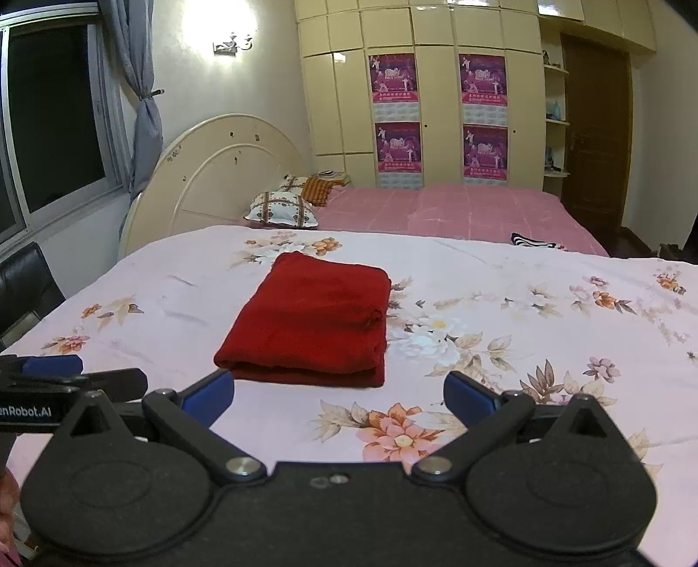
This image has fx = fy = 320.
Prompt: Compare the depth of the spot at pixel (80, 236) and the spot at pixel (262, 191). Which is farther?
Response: spot at pixel (262, 191)

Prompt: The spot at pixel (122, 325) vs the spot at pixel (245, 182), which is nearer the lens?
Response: spot at pixel (122, 325)

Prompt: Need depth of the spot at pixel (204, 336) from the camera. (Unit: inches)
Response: 19.0

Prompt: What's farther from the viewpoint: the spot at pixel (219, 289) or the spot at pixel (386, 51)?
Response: spot at pixel (386, 51)

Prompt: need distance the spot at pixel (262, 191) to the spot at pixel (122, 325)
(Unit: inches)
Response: 66.5

